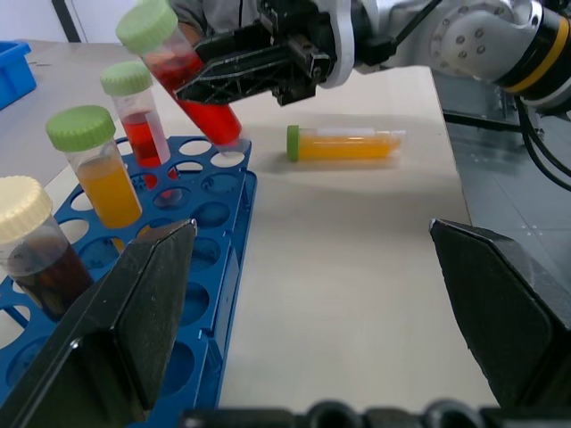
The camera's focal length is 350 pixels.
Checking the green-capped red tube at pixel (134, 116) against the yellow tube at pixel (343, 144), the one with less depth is the green-capped red tube.
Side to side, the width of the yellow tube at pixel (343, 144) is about 3.2 cm.
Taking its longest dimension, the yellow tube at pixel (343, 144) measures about 11.2 cm.
